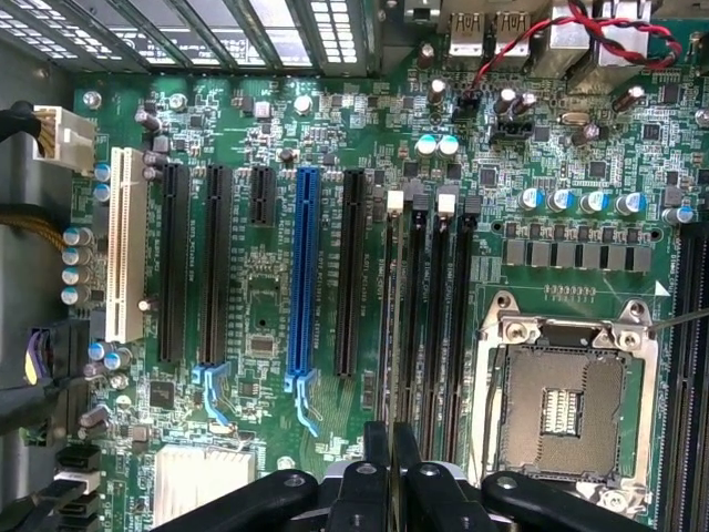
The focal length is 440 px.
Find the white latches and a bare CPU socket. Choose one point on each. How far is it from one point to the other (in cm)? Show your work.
White latches: at (396, 201), depth ≈ 17.7 cm
Bare CPU socket: at (559, 410), depth ≈ 19.0 cm
Gap across the image ≈ 11.6 cm
Depth gap = 19.0 − 17.7 = 1.3 cm
Total distance = √(gap across the image² + depth gap²) = √(11.6² + 1.3²) = 11.7 cm
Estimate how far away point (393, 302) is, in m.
0.193
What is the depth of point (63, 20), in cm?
15.8
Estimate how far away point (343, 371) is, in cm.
19.0
